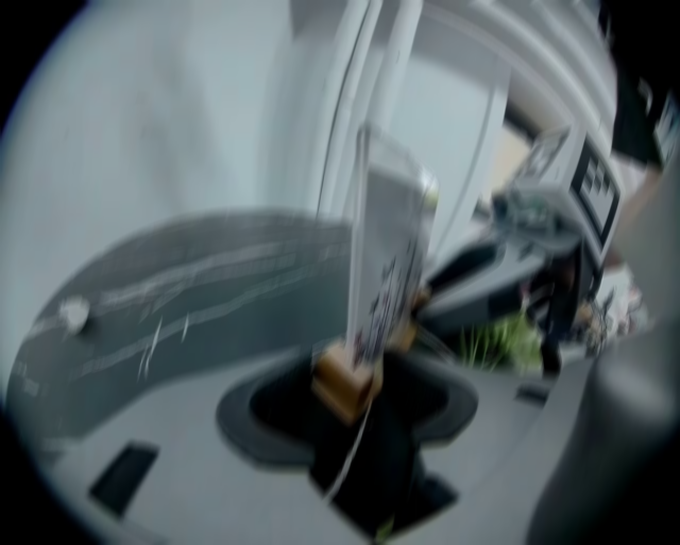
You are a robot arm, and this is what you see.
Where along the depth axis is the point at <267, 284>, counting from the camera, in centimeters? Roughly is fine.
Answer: It's 18cm away.
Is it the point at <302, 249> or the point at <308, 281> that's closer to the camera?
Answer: The point at <308, 281> is closer to the camera.
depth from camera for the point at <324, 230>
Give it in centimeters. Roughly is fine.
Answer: Close to 35cm.
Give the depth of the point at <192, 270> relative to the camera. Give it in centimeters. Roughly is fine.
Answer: The point at <192, 270> sits about 16cm away.
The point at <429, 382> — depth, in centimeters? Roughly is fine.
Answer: The depth is 6cm.
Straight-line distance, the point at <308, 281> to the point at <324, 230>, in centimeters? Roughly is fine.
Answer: Close to 18cm.
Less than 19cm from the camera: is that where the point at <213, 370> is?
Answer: yes
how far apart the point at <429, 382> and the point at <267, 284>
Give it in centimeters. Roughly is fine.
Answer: Around 18cm, point to point.
